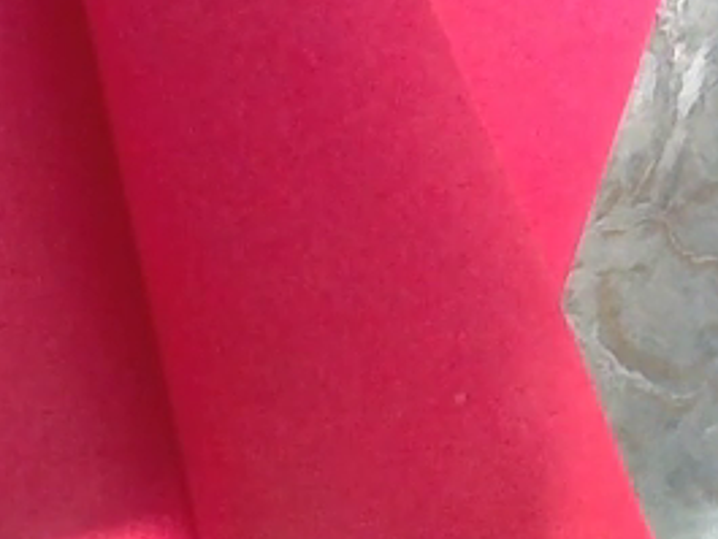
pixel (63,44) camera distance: 69 mm
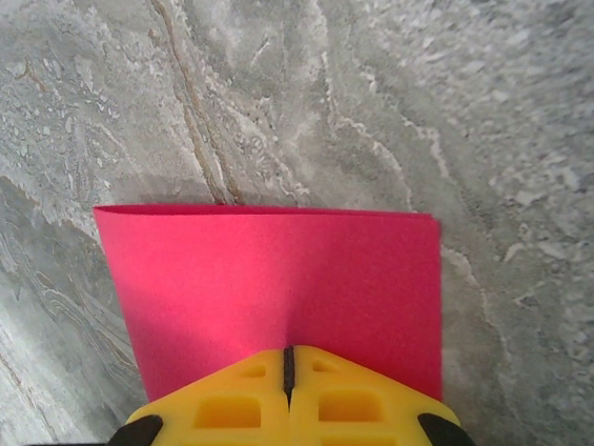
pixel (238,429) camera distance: 61 mm
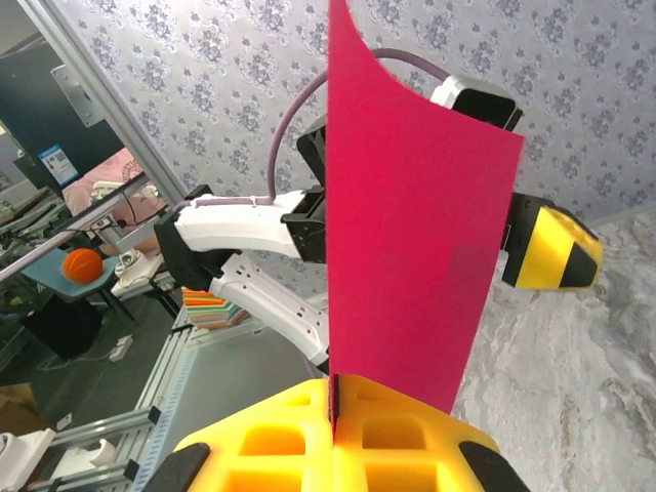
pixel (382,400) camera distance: 78 mm
